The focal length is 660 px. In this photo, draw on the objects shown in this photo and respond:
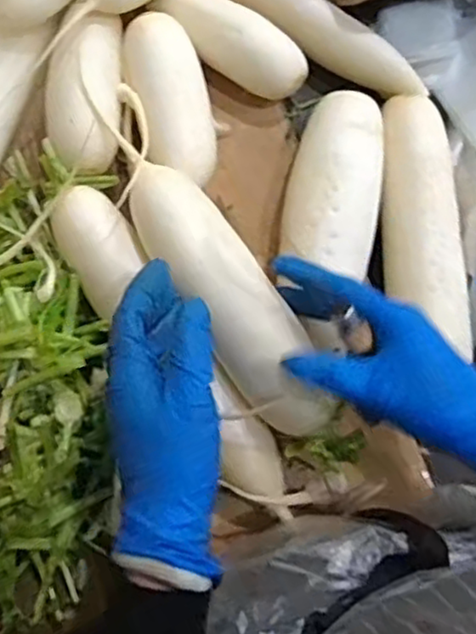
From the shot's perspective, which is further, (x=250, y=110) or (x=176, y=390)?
(x=250, y=110)

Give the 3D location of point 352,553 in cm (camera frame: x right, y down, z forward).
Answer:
(6.4, 13.4, 44.0)

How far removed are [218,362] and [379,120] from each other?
240mm

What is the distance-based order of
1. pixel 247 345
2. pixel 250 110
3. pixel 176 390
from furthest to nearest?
1. pixel 250 110
2. pixel 247 345
3. pixel 176 390

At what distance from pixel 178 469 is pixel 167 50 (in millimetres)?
336

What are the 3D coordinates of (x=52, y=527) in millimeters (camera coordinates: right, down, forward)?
(-129, 139, 481)

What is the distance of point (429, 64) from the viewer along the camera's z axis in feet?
1.991

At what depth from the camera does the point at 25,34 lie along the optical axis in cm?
50.4

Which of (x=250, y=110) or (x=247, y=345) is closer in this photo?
(x=247, y=345)

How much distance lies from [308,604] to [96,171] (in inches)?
12.67

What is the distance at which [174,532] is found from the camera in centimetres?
36.3

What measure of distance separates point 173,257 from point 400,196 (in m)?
0.200

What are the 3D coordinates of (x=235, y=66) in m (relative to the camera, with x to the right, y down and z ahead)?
(-0.001, -0.219, 0.553)

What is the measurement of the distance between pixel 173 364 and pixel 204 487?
0.064 meters

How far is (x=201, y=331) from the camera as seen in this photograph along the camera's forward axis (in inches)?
15.23

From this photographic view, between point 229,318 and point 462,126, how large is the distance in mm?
277

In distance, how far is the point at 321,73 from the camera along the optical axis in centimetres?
58.8

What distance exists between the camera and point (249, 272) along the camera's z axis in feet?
1.532

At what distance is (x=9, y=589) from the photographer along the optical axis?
47.4cm

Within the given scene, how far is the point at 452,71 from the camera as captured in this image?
59.2 centimetres

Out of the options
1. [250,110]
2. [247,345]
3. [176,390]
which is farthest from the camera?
[250,110]

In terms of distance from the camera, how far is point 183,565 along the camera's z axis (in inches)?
14.18
